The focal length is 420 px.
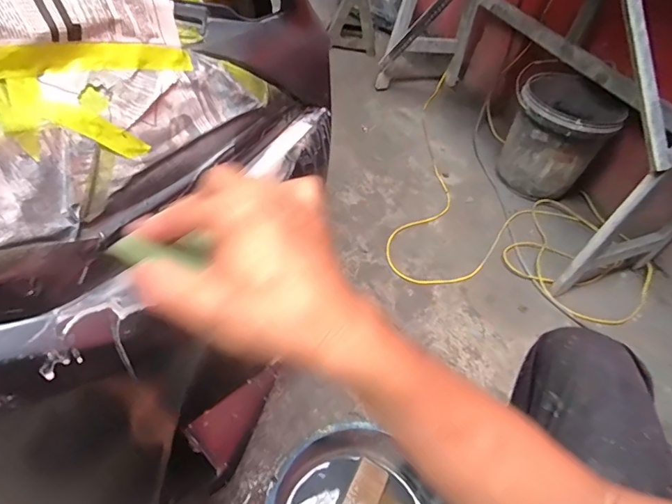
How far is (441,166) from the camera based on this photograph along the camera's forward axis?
1.60m

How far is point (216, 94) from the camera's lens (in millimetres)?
382

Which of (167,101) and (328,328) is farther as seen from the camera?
(167,101)

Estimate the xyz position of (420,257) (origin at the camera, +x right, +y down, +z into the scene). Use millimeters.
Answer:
(251, 18, 1254)

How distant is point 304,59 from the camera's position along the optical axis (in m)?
0.55

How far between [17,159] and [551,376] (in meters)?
0.54

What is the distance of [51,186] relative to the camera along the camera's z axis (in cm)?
25.8

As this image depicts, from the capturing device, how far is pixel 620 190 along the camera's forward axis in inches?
53.15

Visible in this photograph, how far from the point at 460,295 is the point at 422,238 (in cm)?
22.0

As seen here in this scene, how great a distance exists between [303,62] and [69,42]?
321mm

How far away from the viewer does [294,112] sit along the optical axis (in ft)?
1.68

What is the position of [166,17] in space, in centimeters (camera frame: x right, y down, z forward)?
(-13.6, -18.8, 33.9)

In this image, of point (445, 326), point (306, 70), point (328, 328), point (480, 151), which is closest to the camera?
point (328, 328)

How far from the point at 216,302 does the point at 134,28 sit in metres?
0.23

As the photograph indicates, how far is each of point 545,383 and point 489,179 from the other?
1164mm

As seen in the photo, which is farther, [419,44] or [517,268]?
[419,44]

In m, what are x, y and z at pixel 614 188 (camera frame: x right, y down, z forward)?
(0.885, -0.202, 1.360)

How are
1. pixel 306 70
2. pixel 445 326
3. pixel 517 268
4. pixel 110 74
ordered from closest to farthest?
pixel 110 74 < pixel 306 70 < pixel 445 326 < pixel 517 268

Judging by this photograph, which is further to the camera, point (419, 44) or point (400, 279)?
point (419, 44)

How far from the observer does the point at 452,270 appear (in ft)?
4.00

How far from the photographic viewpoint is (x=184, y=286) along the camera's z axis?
10.47 inches

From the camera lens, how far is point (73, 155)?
10.52 inches

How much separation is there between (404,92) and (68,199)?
1850 millimetres
